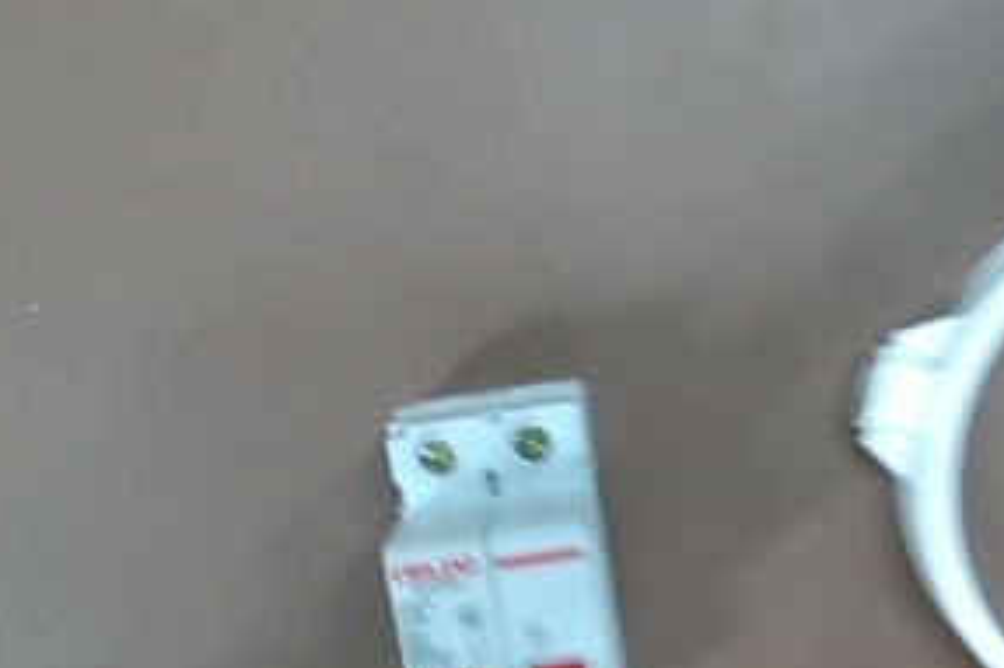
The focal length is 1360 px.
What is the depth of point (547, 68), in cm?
27.0
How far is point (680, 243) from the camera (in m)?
0.279
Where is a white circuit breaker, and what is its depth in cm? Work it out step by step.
Position in the image: (498, 557)
Opposite edges: (396, 615), (610, 583)
Span in the image = √((610 - 396)² + (615 - 583)²) = 216 px
Real span ≈ 3.6 cm
Distance from the camera = focal length × real span / span in the image = 1360 × 3.6 / 216 = 22.7 cm
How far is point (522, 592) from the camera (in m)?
0.228
